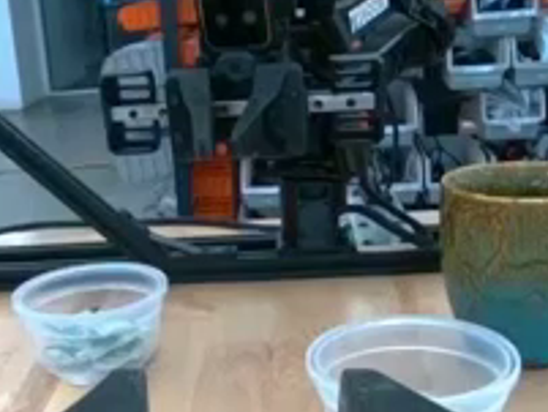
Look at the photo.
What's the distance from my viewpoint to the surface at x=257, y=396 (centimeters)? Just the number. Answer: 53.8
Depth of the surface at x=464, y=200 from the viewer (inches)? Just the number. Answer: 20.9
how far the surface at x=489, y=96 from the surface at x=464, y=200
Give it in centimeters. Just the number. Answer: 180.7
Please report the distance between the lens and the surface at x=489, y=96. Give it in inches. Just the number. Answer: 89.3
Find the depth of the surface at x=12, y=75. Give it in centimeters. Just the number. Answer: 548.4
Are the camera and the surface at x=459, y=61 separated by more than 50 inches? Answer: yes
